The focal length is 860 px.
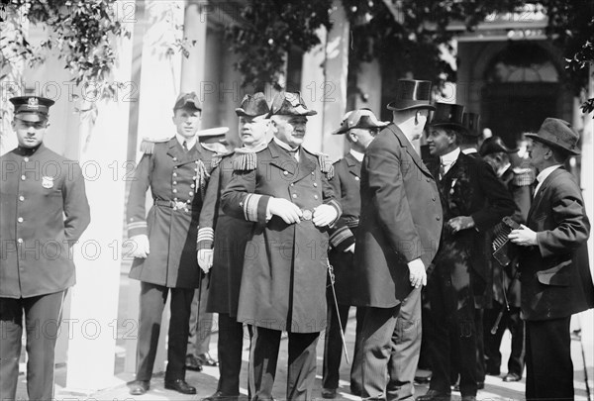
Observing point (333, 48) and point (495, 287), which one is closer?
point (495, 287)

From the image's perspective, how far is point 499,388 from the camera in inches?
284

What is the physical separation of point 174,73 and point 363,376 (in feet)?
10.5

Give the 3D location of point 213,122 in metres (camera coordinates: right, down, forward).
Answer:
(-1.48, -1.39, 15.26)

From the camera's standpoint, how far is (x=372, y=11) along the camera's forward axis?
1100cm

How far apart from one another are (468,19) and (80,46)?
6.77 metres

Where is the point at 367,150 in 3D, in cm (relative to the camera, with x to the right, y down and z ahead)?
(47, -34, 573)

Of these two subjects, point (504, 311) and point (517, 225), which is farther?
point (504, 311)

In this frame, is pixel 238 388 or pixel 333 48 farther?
pixel 333 48

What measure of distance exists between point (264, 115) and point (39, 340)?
2249 mm

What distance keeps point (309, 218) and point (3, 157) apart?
2.05 m

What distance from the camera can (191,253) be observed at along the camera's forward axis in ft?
22.4

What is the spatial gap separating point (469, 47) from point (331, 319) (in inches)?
459

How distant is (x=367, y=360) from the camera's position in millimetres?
5641

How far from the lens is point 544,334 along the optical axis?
5566 mm

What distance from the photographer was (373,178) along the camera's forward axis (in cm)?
556

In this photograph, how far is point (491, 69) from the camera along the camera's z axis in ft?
56.9

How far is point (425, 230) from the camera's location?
577 centimetres

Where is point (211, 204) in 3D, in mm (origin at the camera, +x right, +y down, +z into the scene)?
(-648, 30, 6504)

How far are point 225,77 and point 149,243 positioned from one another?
29.4 ft

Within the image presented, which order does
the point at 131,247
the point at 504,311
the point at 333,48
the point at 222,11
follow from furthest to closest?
1. the point at 222,11
2. the point at 333,48
3. the point at 504,311
4. the point at 131,247

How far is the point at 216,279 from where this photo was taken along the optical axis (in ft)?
21.1

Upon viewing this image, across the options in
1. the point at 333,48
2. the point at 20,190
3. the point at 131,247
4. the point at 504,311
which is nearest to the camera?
the point at 20,190
